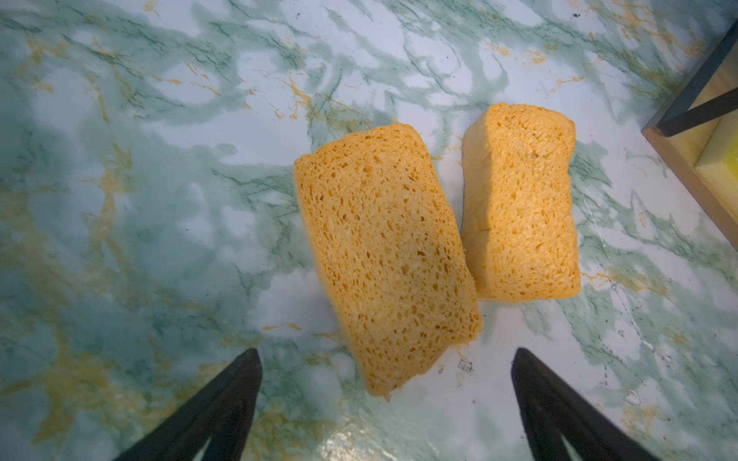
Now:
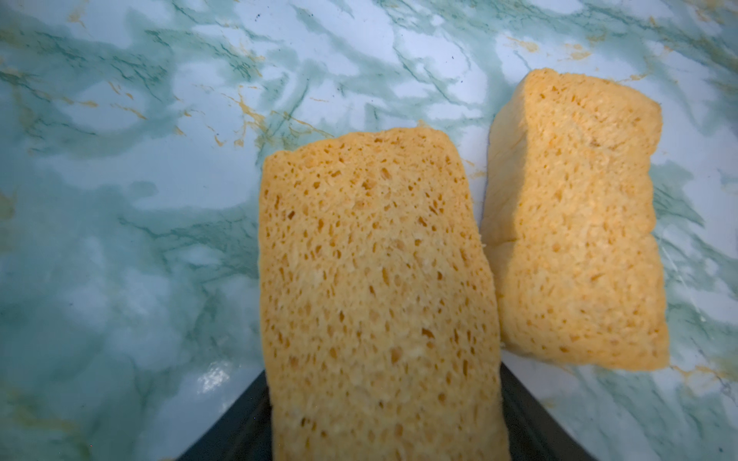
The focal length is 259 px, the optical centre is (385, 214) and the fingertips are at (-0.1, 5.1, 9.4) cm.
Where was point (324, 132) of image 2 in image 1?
[355, 111]
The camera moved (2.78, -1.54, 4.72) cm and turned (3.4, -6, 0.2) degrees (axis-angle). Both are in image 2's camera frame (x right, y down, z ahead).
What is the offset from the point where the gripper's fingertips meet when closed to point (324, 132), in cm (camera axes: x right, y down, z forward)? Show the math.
Same point in image 1: (355, 111)
Lens distortion: small
Corrected for the turn = (355, 111) rotated by (-3.4, 6, -0.2) degrees = (382, 129)
Shift in x = 382 - 324 = 58 px
Pixels from centre = 382 - 385 = -3 px
Depth = (focal length * move right - pixels from centre * move ahead) / shift = (259 * 2.78 - (-3) * 4.72) / 58 = (720.02 - (-14.16)) / 58 = 734.18 / 58 = 12.7 cm
Right of the camera: about -3.0 cm
Down from the camera: about -3.8 cm
From the fingertips = (right, down, depth) - fingertips = (-3.0, -3.8, 12.7) - (-0.1, 5.1, 9.4) = (-2.9, -8.9, 3.3) cm
Between the fingers? no
